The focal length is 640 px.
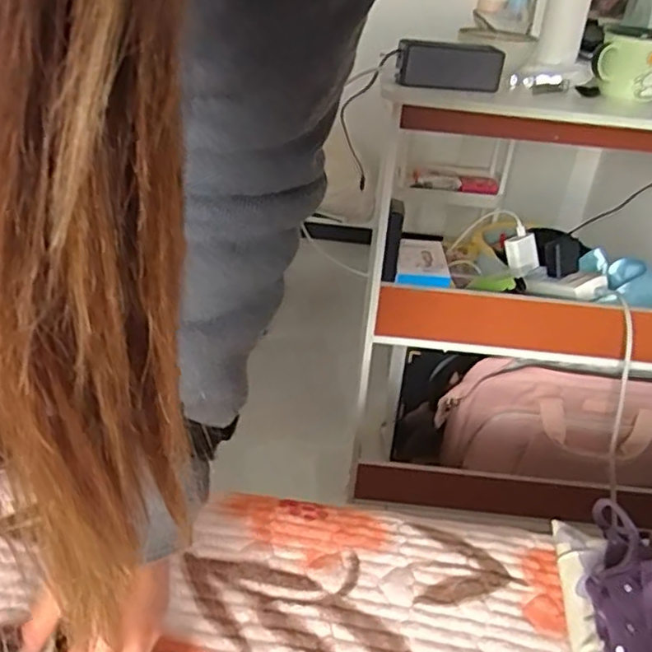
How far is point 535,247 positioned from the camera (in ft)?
3.577

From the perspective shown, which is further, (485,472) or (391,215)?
(485,472)

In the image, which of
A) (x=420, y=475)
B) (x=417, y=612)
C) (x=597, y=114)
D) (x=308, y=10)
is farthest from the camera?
(x=420, y=475)

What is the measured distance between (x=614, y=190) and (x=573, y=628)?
1323 millimetres

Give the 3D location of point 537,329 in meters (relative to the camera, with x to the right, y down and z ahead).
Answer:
(0.326, 0.006, 0.996)

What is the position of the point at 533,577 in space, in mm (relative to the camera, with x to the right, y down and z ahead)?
(191, 232, 595)

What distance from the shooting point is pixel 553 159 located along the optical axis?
174.2 centimetres

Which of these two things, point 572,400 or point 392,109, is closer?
point 392,109

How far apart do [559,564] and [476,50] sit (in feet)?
1.912

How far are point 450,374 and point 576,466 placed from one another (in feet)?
0.820

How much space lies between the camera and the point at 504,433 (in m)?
1.068

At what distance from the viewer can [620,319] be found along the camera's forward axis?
933 mm

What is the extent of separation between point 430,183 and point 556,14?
0.698 meters

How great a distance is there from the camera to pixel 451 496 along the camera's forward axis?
110.9cm

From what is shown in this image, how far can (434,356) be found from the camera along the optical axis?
1104mm

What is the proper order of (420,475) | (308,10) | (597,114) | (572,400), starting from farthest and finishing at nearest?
(420,475) → (572,400) → (597,114) → (308,10)

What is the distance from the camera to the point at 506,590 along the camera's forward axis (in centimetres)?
58.0

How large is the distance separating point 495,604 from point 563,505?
0.530 meters

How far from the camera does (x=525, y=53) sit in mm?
868

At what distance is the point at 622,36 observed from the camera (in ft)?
2.552

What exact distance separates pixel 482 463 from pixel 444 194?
32.60 inches

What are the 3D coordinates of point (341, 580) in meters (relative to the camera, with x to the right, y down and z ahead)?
(0.013, 0.226, 0.571)

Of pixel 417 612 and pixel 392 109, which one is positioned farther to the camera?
pixel 392 109
